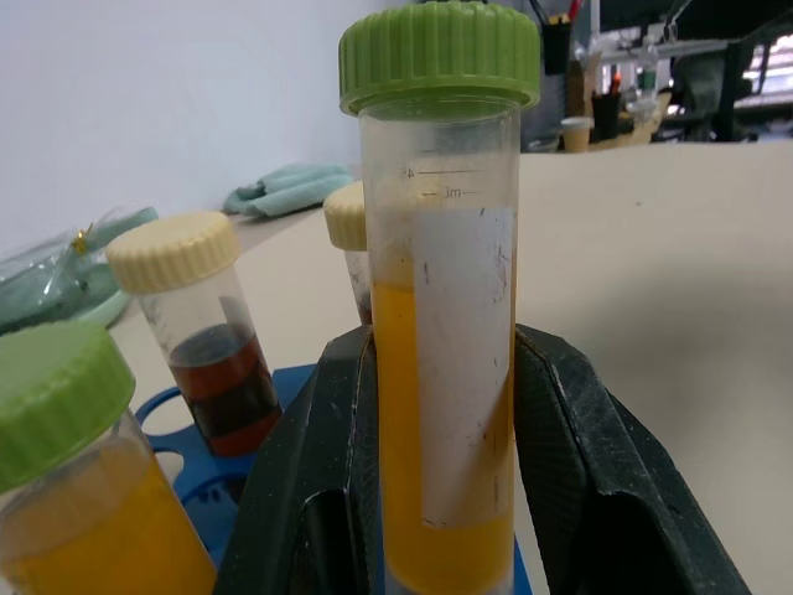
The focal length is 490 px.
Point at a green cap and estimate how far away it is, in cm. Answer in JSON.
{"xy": [411, 50], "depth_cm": 6.8}
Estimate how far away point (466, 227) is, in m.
0.077
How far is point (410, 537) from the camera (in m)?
0.093
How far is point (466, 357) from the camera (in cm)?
8.0
